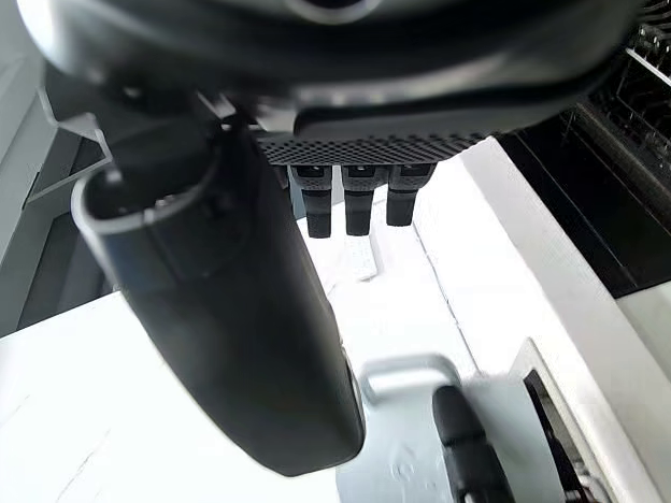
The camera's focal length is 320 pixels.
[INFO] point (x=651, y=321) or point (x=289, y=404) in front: Point (x=289, y=404)
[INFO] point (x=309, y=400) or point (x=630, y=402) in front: Point (x=309, y=400)
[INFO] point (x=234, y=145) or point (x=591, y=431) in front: Point (x=234, y=145)
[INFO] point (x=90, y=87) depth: 4.4 cm
